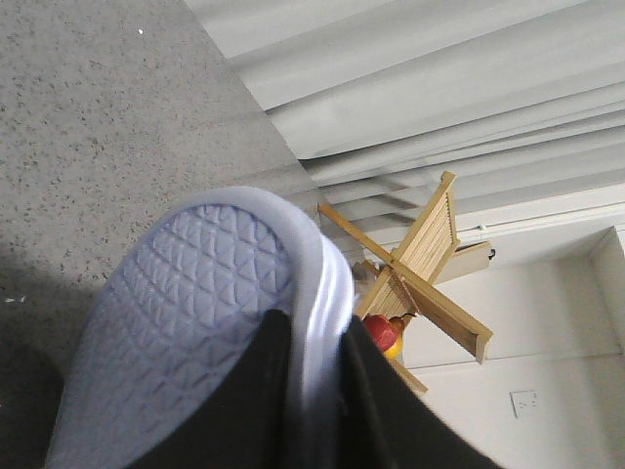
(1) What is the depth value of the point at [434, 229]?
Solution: 1008 mm
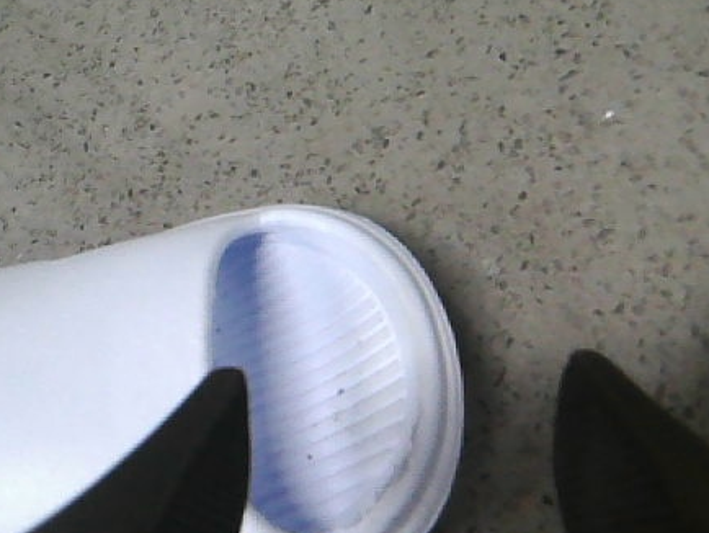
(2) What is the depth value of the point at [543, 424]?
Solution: 181 mm
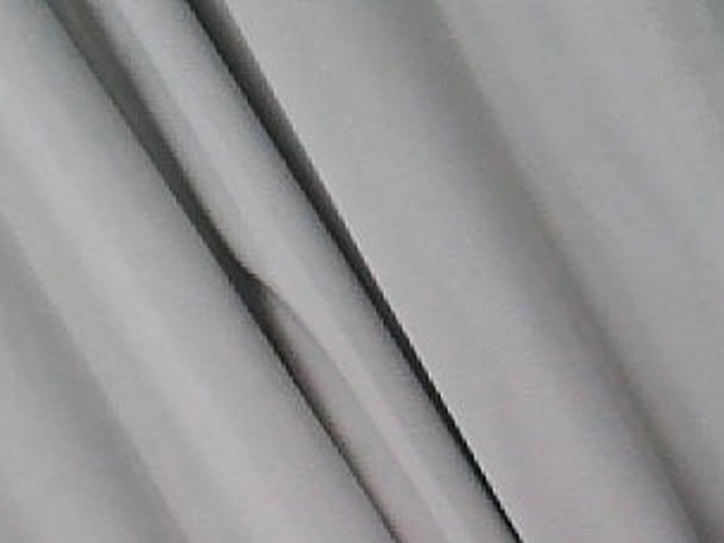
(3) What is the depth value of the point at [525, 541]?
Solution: 683 mm
